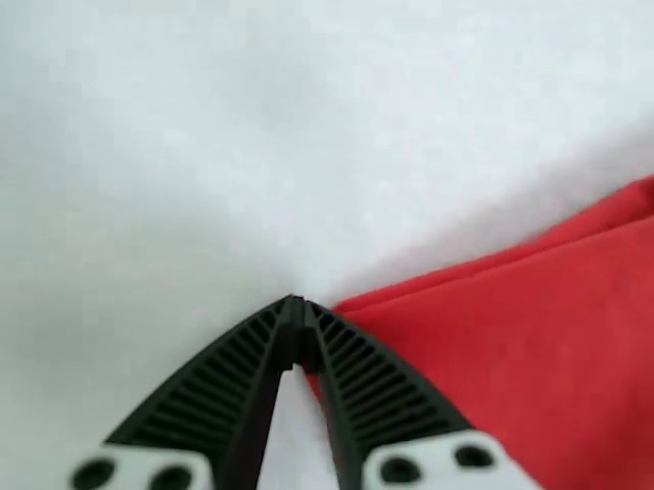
Looking through the camera, the red shirt @ 511,348 is about 0.138 metres away.
Measured from the camera, the spot at pixel 313,353 is 0.113 metres away.
From the viewpoint of this photo, the spot at pixel 448,74 is 0.120 metres away.
A straight line from the spot at pixel 448,74 to the red shirt @ 511,348 would be 0.081 metres long.
From the lens, the spot at pixel 71,241 is about 0.124 metres away.
